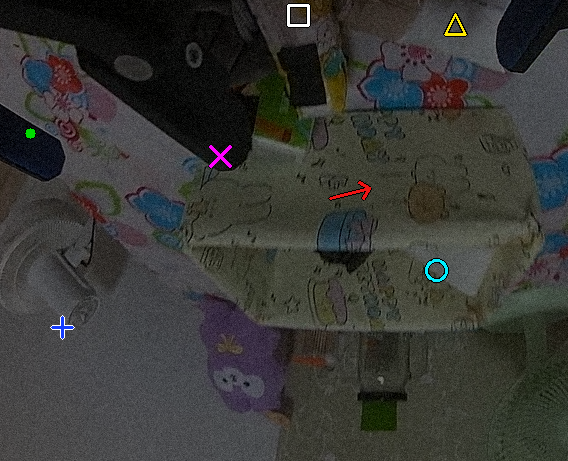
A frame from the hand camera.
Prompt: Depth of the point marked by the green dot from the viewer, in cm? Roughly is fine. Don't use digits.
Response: thirteen centimetres

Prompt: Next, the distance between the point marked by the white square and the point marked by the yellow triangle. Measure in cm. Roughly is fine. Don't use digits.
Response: eight centimetres

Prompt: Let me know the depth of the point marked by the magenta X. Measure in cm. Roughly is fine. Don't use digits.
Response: nine centimetres

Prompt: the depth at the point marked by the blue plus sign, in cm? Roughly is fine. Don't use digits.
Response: eighty-five centimetres

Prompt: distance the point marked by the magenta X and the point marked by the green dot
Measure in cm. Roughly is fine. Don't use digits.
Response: ten centimetres

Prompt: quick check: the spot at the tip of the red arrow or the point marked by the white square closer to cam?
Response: the point marked by the white square

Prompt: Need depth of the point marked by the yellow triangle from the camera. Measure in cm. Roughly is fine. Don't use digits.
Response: fifteen centimetres

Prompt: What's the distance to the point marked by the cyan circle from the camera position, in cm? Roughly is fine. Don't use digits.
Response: twenty-seven centimetres

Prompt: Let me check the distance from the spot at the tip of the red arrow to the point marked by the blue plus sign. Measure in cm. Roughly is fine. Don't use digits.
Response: ninety-five centimetres

